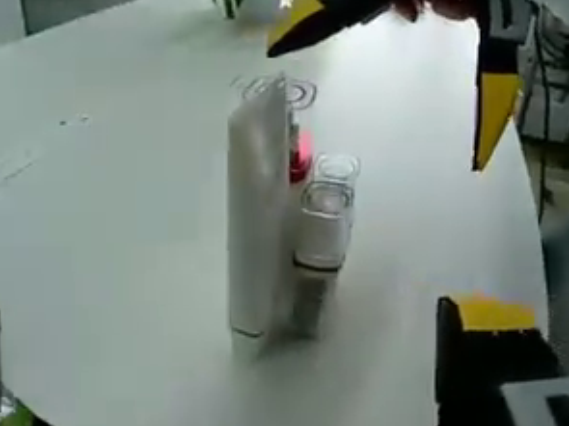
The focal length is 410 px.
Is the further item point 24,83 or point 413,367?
point 24,83

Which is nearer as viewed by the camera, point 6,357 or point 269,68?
point 6,357

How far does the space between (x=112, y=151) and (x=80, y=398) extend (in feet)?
1.033

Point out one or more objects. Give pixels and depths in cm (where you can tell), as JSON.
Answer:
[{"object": "small clear bottle", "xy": [319, 226]}, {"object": "white tube", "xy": [257, 207], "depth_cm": 17.7}]

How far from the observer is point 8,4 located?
2056mm

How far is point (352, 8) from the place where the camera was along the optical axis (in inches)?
9.24

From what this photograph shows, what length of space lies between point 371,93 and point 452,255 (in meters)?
0.342

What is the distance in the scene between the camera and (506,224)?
376mm

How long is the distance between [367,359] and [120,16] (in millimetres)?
1114

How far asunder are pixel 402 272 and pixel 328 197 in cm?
15.3

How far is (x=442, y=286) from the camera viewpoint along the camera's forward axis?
0.322m

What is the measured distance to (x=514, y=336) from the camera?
0.088 m

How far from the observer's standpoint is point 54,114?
518 millimetres

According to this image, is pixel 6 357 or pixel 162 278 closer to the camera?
pixel 6 357

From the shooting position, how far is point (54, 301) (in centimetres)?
28.3

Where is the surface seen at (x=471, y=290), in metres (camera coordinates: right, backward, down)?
(0.159, -0.316, 0.072)

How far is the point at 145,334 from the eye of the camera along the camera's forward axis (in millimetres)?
275

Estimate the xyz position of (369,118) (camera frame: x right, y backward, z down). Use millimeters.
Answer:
(119, -543, -125)
